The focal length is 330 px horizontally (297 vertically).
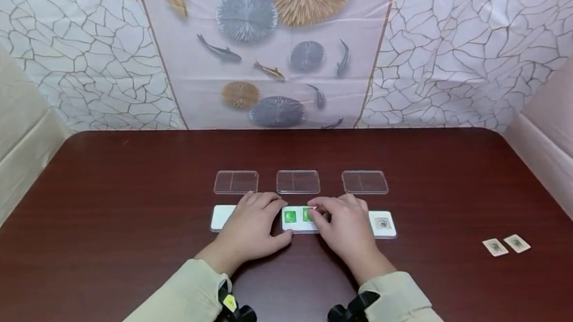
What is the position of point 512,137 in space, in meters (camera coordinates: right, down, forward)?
(0.493, -0.059, 0.731)

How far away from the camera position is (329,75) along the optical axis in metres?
0.616

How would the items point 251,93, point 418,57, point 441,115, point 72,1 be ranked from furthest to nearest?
point 441,115, point 251,93, point 418,57, point 72,1

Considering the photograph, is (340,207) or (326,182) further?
(326,182)

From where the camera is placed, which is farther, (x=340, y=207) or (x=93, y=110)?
(x=93, y=110)

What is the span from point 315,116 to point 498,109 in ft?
1.321

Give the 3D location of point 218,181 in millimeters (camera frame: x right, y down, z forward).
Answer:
(-134, 43, 658)

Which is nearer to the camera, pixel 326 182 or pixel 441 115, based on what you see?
pixel 326 182

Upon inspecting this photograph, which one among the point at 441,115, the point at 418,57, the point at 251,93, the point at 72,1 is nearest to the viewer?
the point at 72,1

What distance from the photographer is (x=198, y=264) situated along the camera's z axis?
1.553 ft

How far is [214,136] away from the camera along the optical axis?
30.57 inches

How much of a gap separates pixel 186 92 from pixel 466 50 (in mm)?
538

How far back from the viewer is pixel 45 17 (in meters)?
0.512

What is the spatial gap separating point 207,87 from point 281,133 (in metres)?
0.227

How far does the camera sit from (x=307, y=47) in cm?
56.4

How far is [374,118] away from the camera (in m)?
0.729

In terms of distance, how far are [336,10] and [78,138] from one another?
65.3 centimetres

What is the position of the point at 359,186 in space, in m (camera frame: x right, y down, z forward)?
(0.140, 0.054, 0.644)

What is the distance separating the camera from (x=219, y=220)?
0.588 m

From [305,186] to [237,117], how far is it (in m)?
0.227

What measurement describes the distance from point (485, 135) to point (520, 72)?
202mm

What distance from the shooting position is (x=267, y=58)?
58.0 cm

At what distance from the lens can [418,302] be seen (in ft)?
1.447
